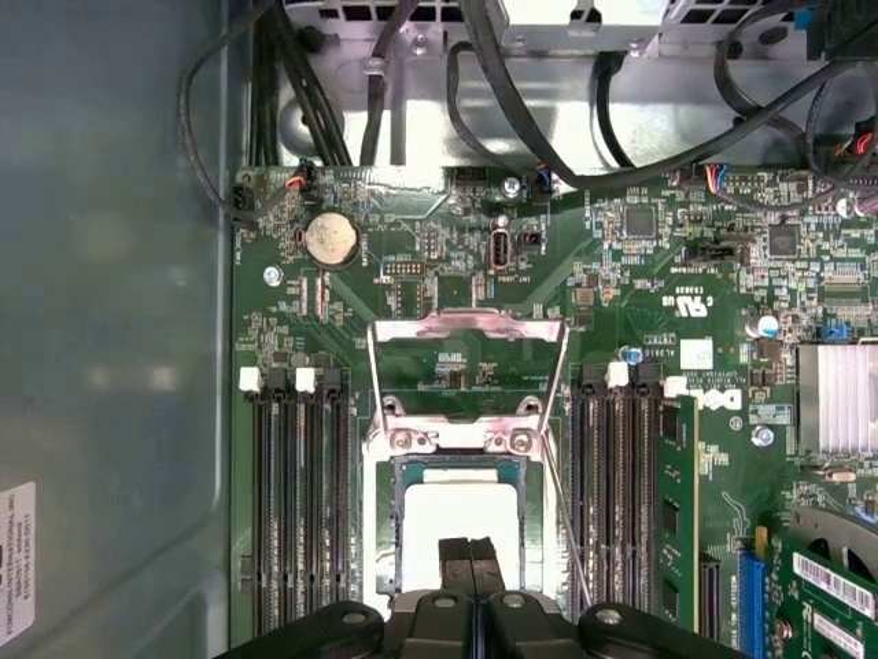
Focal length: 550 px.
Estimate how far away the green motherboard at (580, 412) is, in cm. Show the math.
True size ≈ 22.6 cm
Endpoints: (233, 408), (805, 415)
Size in the image = √((805 - 233)² + (415 - 408)²) = 572 px
Distance = focal length · true size / size in the image = 550 · 22.6 / 572 = 21.7 cm
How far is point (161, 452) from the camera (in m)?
0.166
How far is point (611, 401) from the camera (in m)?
0.211
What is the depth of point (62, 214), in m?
0.123
